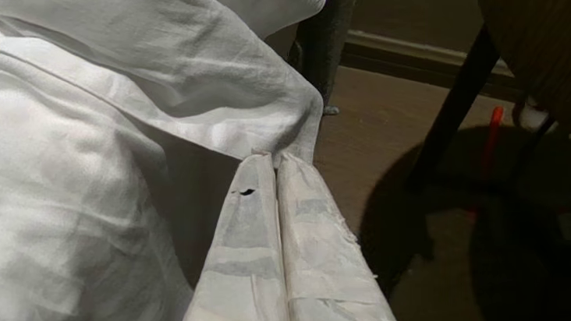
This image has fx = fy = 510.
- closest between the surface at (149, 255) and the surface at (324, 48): The surface at (149, 255).
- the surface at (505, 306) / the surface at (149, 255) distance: 65.9 centimeters.
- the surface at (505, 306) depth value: 75.6 centimeters.
